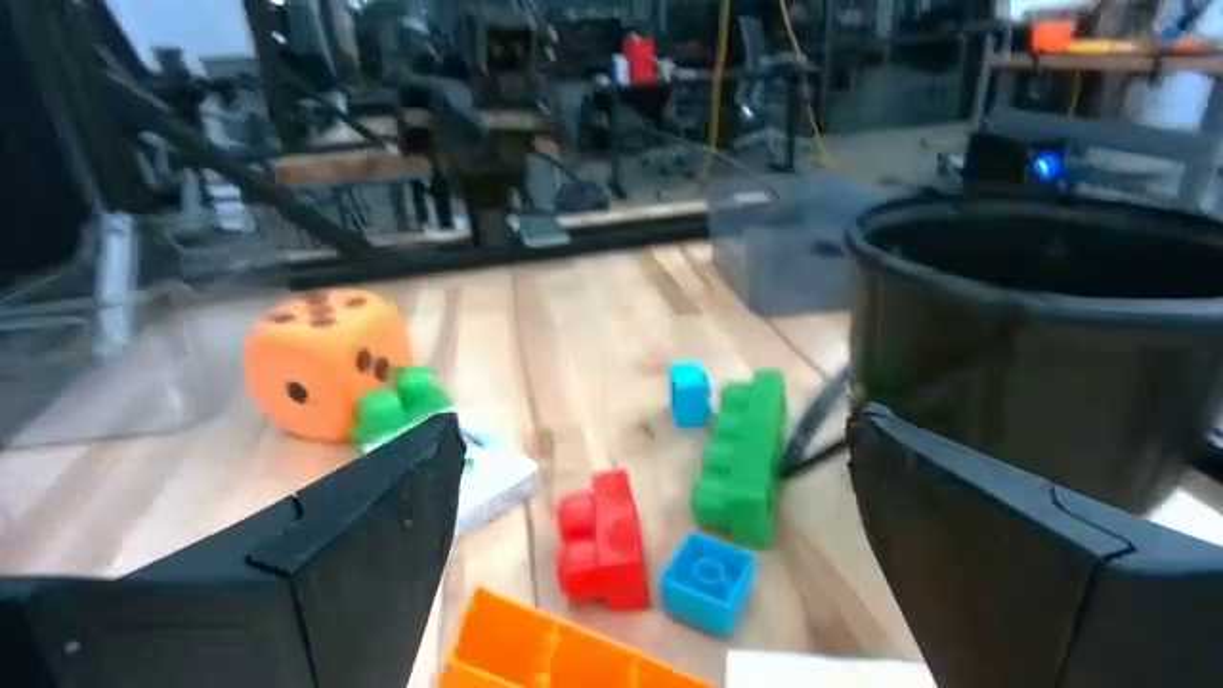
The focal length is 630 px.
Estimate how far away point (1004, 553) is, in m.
0.07
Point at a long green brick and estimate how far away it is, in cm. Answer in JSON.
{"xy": [736, 484], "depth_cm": 30.5}
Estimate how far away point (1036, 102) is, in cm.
318.5
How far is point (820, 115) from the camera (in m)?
4.85
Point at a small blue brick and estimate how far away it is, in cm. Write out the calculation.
Pixel: (711, 570)
Edge pixels: (691, 624), (722, 542)
Size in pixels = sqrt((722 - 691)^2 + (624 - 542)^2) = 88 px
Real size: about 3.7 cm
Distance from the camera = focal length * real size / size in pixels = 630 * 3.7 / 88 = 26.5 cm
